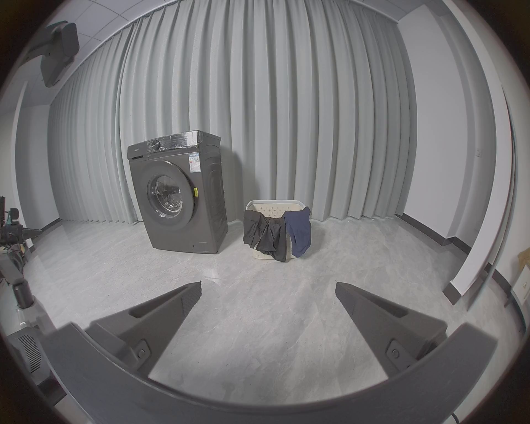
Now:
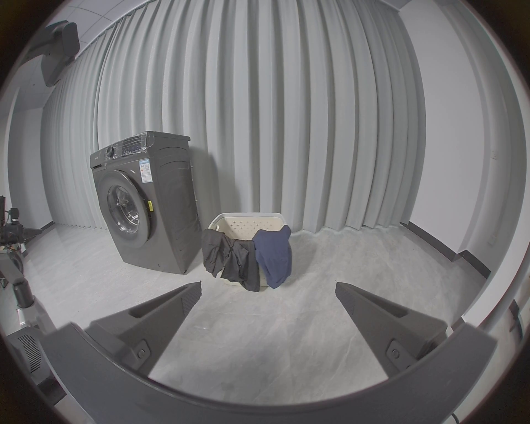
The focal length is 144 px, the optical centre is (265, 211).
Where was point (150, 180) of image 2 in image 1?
[198, 170]
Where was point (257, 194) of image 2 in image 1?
[274, 187]
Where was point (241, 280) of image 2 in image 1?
[272, 250]
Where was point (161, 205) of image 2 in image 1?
[205, 192]
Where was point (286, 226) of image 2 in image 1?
[307, 207]
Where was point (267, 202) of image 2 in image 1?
[283, 194]
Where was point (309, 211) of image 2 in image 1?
[317, 202]
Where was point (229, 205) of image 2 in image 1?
[250, 197]
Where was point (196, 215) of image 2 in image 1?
[224, 204]
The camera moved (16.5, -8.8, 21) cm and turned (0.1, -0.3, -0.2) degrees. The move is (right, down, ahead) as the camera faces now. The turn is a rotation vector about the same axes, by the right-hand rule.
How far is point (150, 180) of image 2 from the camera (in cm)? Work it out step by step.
Match in image 1: (198, 170)
Lens distortion: too large to triangulate
Estimated depth ≈ 56.1 cm
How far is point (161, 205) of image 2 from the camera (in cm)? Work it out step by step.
Match in image 1: (205, 192)
Lens distortion: too large to triangulate
Estimated depth ≈ 63.0 cm
